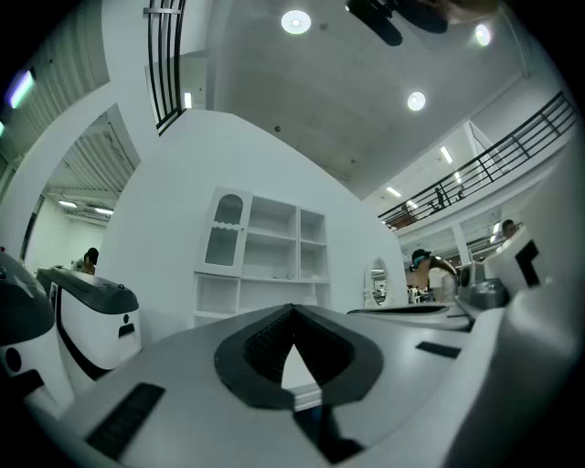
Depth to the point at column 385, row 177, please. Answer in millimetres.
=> 4865 millimetres
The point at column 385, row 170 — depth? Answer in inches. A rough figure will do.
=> 189 inches
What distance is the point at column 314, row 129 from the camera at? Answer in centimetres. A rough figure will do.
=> 399 centimetres
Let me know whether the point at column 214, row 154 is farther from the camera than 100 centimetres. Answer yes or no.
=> yes
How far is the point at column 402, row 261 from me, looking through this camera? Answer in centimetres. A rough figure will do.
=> 199 centimetres
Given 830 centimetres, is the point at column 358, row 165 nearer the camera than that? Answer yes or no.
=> yes
